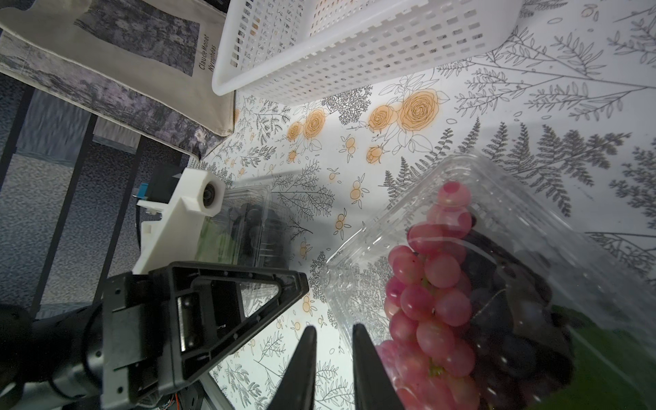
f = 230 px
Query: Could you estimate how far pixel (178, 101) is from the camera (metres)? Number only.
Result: 0.429
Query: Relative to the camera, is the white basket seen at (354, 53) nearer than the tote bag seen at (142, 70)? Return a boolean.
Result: True
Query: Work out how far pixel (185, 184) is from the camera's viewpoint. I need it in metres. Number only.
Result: 0.175
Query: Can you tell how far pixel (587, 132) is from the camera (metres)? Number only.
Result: 0.148
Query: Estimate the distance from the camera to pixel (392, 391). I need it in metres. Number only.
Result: 0.062
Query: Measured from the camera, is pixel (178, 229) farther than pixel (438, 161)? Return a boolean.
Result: False
